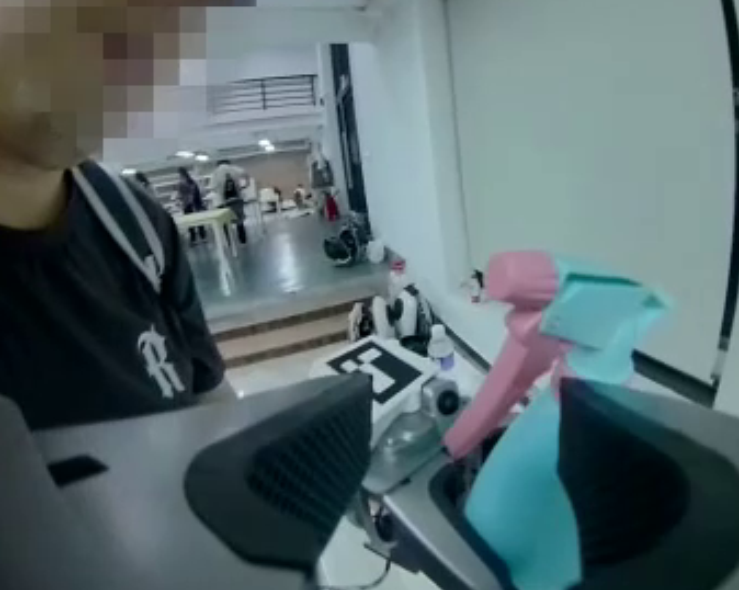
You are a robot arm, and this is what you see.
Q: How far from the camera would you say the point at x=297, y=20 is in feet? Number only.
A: 8.0
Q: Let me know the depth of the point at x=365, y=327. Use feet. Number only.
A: 9.0
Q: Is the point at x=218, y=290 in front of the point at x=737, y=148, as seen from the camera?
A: no
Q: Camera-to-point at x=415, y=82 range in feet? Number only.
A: 6.7
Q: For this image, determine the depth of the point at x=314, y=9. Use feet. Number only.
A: 7.9
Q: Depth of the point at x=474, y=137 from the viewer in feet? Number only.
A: 6.0
